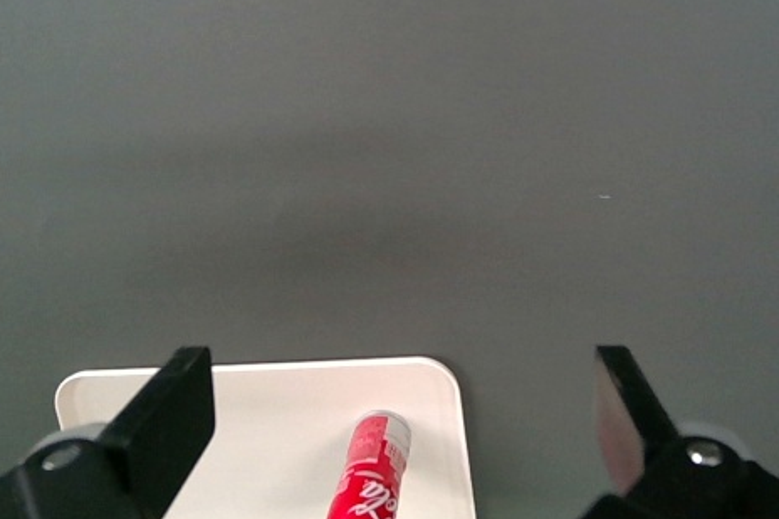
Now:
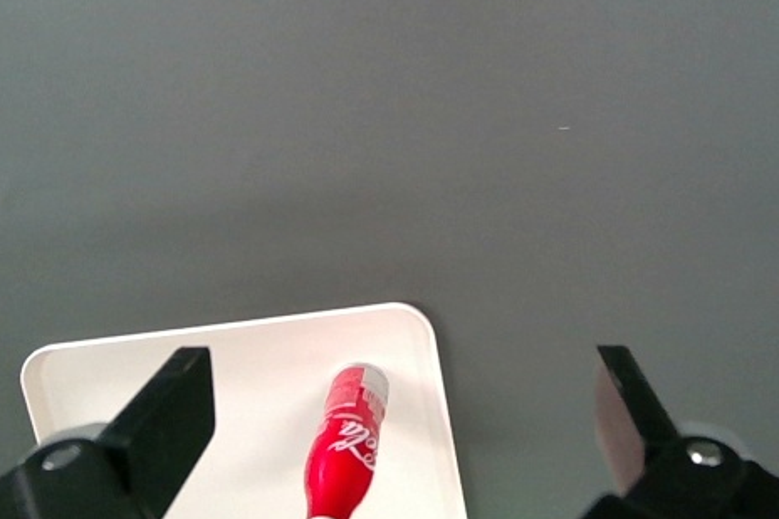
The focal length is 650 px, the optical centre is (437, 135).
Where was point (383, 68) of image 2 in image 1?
[417, 124]
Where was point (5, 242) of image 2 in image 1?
[41, 274]
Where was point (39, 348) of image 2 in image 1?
[72, 374]
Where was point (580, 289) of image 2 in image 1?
hidden
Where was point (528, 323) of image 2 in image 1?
[554, 384]
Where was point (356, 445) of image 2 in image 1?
[374, 510]
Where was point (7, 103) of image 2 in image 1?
[44, 141]
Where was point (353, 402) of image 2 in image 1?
[373, 458]
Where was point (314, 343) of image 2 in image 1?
[338, 389]
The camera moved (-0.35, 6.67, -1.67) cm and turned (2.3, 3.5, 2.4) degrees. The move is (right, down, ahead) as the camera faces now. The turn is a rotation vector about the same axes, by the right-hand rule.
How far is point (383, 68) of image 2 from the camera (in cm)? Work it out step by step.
Match in image 1: (417, 124)
Lens distortion: small
Corrected for the turn = (417, 124) rotated by (-2.3, -3.5, -2.4) degrees = (377, 152)
Shift in y = 152 - 68 = 84 px
Pixels from centre = 152 - 135 = 17 px
Depth = (focal length * move down - pixels from centre * move ahead) / shift = (650 * 6.67 - 17 * (-1.67)) / 84 = (4335.5 - (-28.39)) / 84 = 4363.89 / 84 = 52.0 cm
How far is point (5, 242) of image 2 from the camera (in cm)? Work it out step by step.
Match in image 1: (41, 274)
Lens distortion: small
Corrected for the turn = (41, 274) rotated by (-2.3, -3.5, -2.4) degrees = (-13, 326)
Shift in y = 326 - 242 = 84 px
Pixels from centre = 326 - 135 = 191 px
Depth = (focal length * move down - pixels from centre * move ahead) / shift = (650 * 6.67 - 191 * (-1.67)) / 84 = (4335.5 - (-318.97)) / 84 = 4654.47 / 84 = 55.4 cm
